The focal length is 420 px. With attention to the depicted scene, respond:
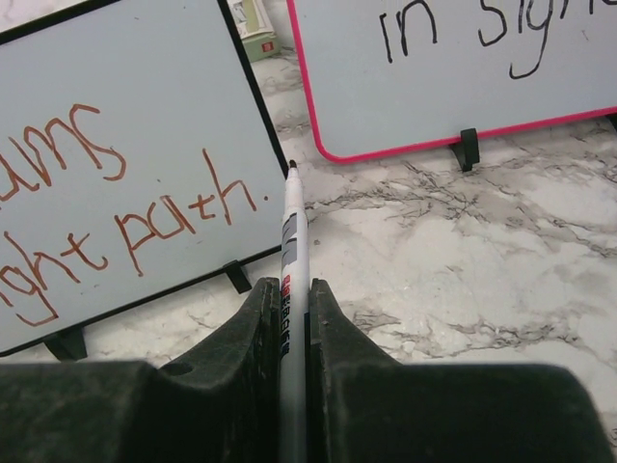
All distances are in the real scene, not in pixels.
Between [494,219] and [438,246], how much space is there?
5.6 cm

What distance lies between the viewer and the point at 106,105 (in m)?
0.267

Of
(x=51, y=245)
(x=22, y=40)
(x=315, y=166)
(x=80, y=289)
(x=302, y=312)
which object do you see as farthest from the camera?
(x=315, y=166)

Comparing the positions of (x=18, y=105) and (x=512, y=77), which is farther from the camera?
(x=512, y=77)

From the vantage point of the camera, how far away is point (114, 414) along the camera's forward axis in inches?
1.28

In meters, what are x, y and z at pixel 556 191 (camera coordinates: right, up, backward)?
(0.223, 0.036, -0.370)

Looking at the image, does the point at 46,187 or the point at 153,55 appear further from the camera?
the point at 46,187

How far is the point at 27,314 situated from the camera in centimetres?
32.9

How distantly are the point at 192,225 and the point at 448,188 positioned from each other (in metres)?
0.229

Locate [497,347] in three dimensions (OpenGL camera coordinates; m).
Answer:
(0.151, -0.092, -0.328)

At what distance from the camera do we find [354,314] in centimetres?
34.9

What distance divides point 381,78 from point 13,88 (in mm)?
263

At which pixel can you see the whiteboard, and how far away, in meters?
(76, 116), 0.266 meters

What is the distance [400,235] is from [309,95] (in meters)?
0.146

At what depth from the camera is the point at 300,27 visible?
0.335 m

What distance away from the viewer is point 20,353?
1.192 feet

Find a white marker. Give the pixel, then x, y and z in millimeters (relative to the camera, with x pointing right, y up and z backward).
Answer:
(290, 232), at (-7, -1, -159)

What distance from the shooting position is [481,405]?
33mm

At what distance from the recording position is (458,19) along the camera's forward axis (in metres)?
0.330
